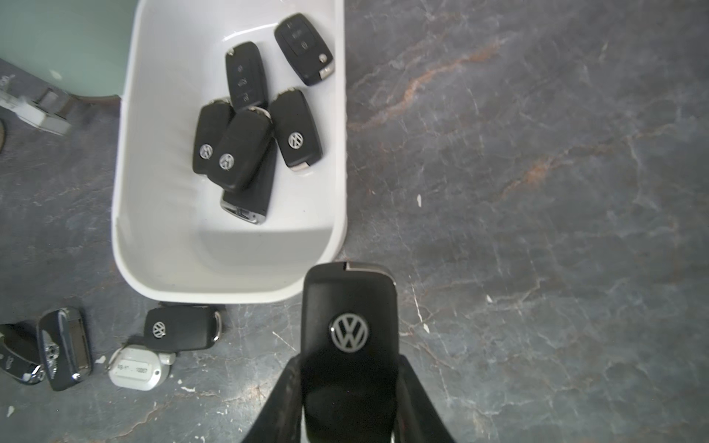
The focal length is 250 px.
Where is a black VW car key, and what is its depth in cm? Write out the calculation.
Position in the image: (180, 328)
Endpoints: (144, 328), (221, 328)
Apparent size = 221 - 144 = 77 px
True size ≈ 6.8 cm
Distance = focal length × true size / apparent size = 250 × 6.8 / 77 = 22.1 cm
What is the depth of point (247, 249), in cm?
21.5
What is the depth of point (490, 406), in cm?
16.9
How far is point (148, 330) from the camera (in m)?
0.209
